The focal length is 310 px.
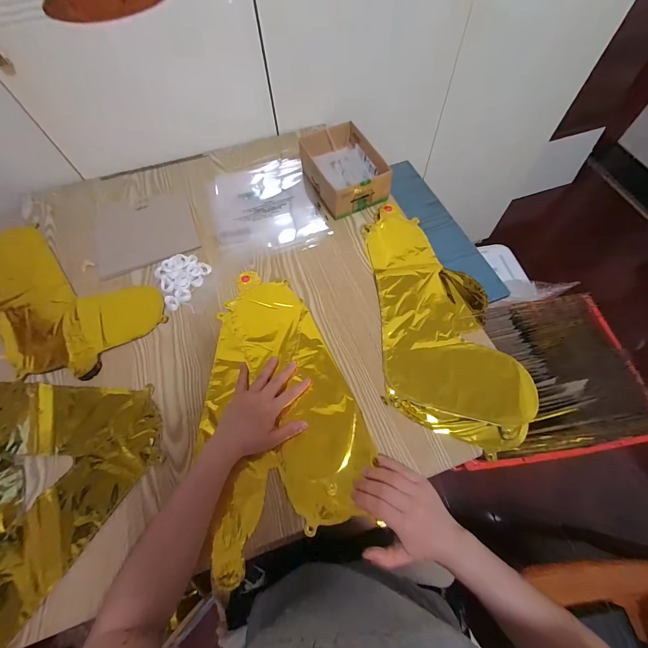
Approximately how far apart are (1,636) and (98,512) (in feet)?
0.469

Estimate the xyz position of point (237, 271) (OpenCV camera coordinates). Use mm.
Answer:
(-164, -100, 586)

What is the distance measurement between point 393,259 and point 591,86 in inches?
82.87

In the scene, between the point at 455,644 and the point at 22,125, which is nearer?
the point at 455,644

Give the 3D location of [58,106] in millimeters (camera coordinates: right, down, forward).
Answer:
(-538, -442, 628)

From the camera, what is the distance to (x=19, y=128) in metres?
0.630

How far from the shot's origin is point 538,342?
76.8cm

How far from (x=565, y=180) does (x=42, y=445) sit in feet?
8.857

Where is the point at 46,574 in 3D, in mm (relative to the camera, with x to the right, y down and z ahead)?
(-343, 310, 383)

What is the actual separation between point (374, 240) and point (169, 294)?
15.57 inches

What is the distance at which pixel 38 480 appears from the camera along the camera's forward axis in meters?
0.436

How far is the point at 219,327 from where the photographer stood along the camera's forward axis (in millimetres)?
531

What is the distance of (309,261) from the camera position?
591mm

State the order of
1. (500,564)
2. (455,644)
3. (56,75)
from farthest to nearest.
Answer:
(56,75)
(500,564)
(455,644)

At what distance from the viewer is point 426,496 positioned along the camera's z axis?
376 millimetres

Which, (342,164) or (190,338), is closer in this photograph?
(190,338)

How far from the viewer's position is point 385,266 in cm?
56.6

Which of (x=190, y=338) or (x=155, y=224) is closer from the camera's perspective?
(x=190, y=338)

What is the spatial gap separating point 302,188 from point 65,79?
0.504m

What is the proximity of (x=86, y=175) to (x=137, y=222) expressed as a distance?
225 mm

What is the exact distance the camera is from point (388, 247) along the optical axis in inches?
23.22

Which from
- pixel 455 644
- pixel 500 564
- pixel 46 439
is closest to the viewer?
pixel 455 644

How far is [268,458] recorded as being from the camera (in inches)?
17.02
